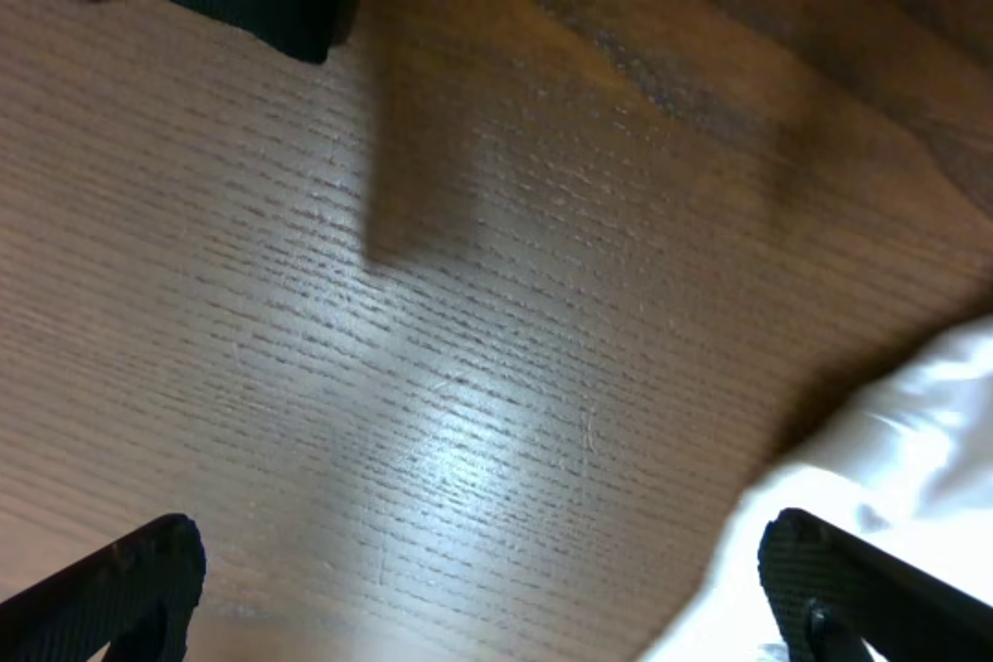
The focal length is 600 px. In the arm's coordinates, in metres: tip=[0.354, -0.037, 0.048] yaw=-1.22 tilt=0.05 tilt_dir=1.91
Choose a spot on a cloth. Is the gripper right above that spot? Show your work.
Cloth: pixel (929, 469)
Where the gripper would land: (490, 362)
Offset right in the picture ≈ 0.115 m
Offset up in the picture ≈ -0.027 m
Picture right, in the arm's axes = (cos(yaw), sin(yaw)) = (cos(-1.22), sin(-1.22)) = (0.344, -0.939)
Picture up, in the arm's axes = (-sin(yaw), cos(yaw)) = (0.939, 0.344)
Move = offset right * picture right + offset up * picture up = 0.115 * (0.344, -0.939) + (-0.027) * (0.939, 0.344) = (0.014, -0.117) m
Goal = tip + move = (0.354, -0.037) + (0.014, -0.117) = (0.368, -0.154) m
Distance to move = sqrt(0.014^2 + (-0.117)^2) = 0.118 m
Lined up (within 0.02 m)? 0.118 >= 0.02, so no
